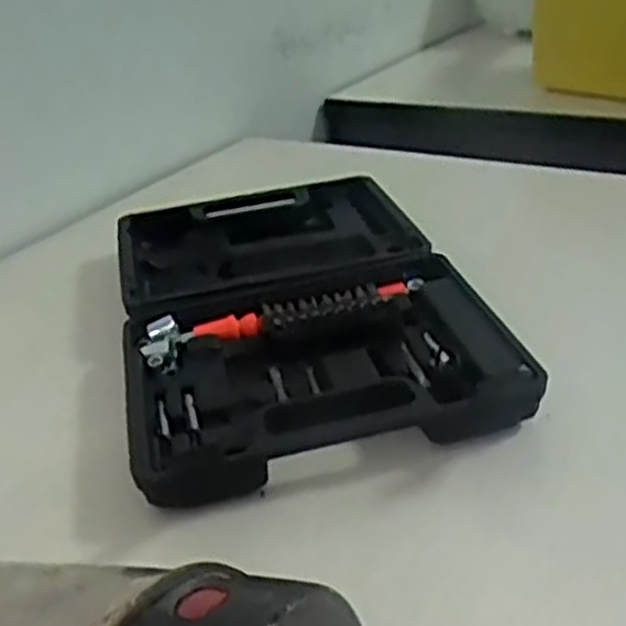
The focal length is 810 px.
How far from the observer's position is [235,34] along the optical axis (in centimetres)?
106.5

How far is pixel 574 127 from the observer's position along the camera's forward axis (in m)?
0.868

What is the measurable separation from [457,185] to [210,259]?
32.5 cm

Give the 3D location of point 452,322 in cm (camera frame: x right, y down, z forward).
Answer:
(8.2, 0.6, 47.5)

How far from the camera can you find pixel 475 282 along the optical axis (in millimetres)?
987

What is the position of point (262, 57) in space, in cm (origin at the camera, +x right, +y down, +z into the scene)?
(-6.6, -33.4, 107.7)

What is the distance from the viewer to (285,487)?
40.1 centimetres

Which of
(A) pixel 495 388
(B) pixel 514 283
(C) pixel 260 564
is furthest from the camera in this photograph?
(B) pixel 514 283

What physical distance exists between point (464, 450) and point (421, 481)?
0.096 ft

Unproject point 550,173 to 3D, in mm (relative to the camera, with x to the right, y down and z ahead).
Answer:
(214, -126, 738)

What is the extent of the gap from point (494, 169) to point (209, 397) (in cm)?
42.6

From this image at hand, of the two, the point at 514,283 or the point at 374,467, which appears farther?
the point at 514,283

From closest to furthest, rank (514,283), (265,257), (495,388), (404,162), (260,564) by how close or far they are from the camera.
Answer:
(260,564) → (495,388) → (265,257) → (404,162) → (514,283)

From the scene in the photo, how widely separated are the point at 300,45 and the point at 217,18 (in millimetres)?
124

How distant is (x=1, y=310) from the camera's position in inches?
26.76

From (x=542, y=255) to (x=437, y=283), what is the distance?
0.417m

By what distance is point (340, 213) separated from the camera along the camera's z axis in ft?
2.190

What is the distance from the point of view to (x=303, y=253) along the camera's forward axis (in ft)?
2.022

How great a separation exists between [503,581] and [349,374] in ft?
0.498

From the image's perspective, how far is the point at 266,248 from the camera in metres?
0.616

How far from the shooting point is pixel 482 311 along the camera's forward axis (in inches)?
18.51

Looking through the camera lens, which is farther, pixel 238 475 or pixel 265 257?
pixel 265 257

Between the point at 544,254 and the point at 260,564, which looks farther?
the point at 544,254
